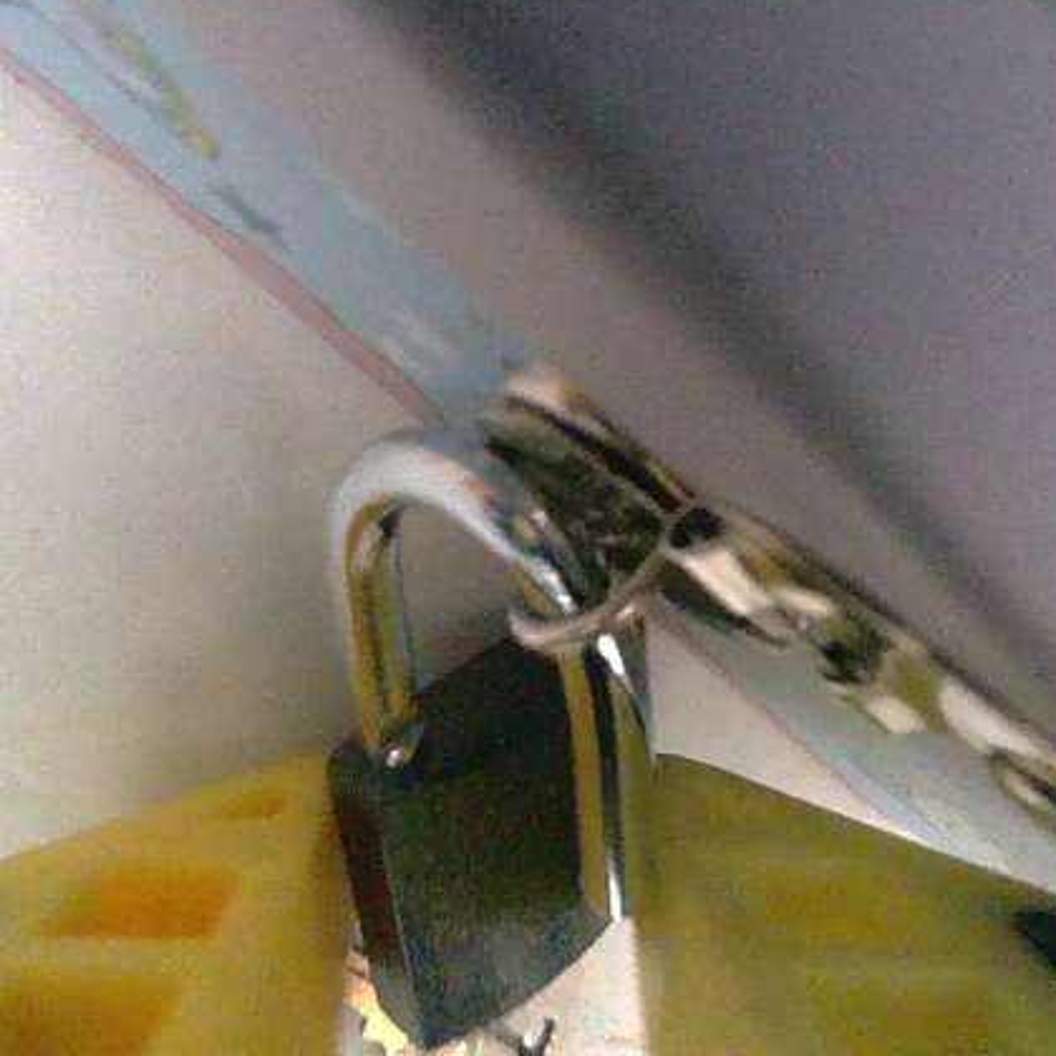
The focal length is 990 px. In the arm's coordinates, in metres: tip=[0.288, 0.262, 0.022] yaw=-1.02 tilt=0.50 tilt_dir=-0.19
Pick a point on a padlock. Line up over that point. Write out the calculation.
Padlock: pixel (480, 855)
Spot straight below the gripper: (493, 805)
Gap right in the picture: about -0.005 m
Gap up in the picture: about 0.001 m
Picture right, in the arm's axes = (cos(yaw), sin(yaw)) = (cos(-1.02), sin(-1.02)) = (0.523, -0.852)
Picture up, in the arm's axes = (-sin(yaw), cos(yaw)) = (0.852, 0.523)
Move = gap right * picture right + gap up * picture up = -0.005 * (0.523, -0.852) + 0.001 * (0.852, 0.523) = (-0.002, 0.005) m
New position = tip + move = (0.288, 0.262) + (-0.002, 0.005) = (0.286, 0.267) m
Distance to move = sqrt((-0.002)^2 + 0.005^2) = 0.005 m
Lined up already (within 0.02 m)? 0.005 < 0.02, so yes
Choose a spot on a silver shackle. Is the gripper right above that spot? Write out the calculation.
Silver shackle: pixel (371, 543)
Spot straight below the gripper: (493, 805)
Gap right in the picture: about -0.014 m
Gap up in the picture: about 0.029 m
Picture right, in the arm's axes = (cos(yaw), sin(yaw)) = (cos(-1.02), sin(-1.02)) = (0.523, -0.852)
Picture up, in the arm's axes = (-sin(yaw), cos(yaw)) = (0.852, 0.523)
Move = gap right * picture right + gap up * picture up = -0.014 * (0.523, -0.852) + 0.029 * (0.852, 0.523) = (0.017, 0.027) m
New position = tip + move = (0.288, 0.262) + (0.017, 0.027) = (0.305, 0.289) m
Distance to move = sqrt(0.017^2 + 0.027^2) = 0.032 m
Lined up (within 0.02 m)? 0.032 >= 0.02, so no
